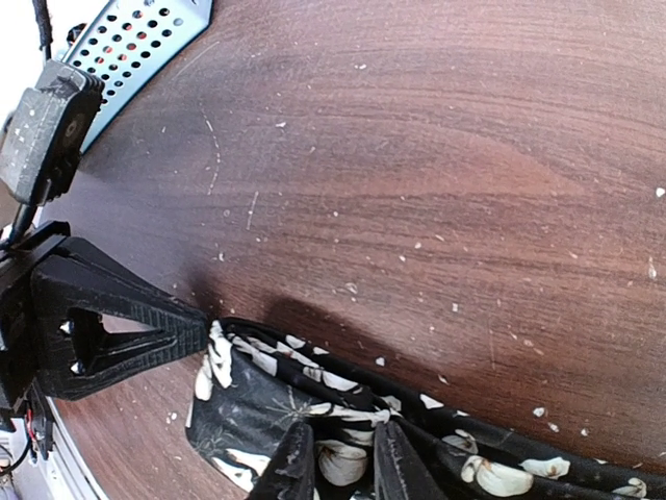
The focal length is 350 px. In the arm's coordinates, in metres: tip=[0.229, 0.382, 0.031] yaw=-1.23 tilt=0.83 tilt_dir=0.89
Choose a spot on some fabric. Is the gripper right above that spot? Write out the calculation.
Fabric: pixel (264, 380)
Spot straight below the gripper: (343, 438)
Offset right in the image ≈ -0.019 m
Offset up in the image ≈ 0.017 m
Image right, in the arm's axes = (cos(yaw), sin(yaw)) = (cos(-1.23), sin(-1.23)) = (0.334, -0.942)
Image up, in the arm's axes = (-sin(yaw), cos(yaw)) = (0.942, 0.334)
Move = offset right · image right + offset up · image up = -0.019 · (0.334, -0.942) + 0.017 · (0.942, 0.334) = (0.010, 0.024) m
Target = tip + move = (0.229, 0.382) + (0.010, 0.024) = (0.239, 0.406) m
Distance to move = √(0.010² + 0.024²) = 0.026 m
Lined up (within 0.02 m)? 0.026 ≥ 0.02, so no
